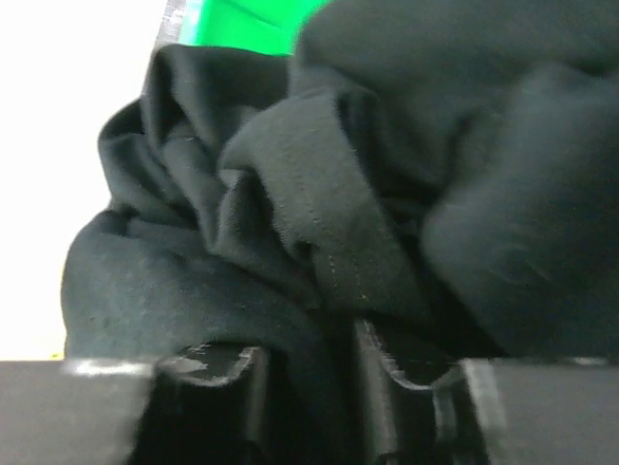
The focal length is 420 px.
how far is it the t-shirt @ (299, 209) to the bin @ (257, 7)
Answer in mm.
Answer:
184 millimeters
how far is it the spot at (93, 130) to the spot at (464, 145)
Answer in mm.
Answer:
446 millimeters
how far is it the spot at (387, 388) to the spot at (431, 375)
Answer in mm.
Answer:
8 millimeters
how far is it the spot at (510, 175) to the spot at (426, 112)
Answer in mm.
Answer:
32 millimeters
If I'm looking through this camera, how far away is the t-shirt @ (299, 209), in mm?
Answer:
104 millimeters
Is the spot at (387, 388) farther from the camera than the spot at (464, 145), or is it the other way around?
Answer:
the spot at (464, 145)
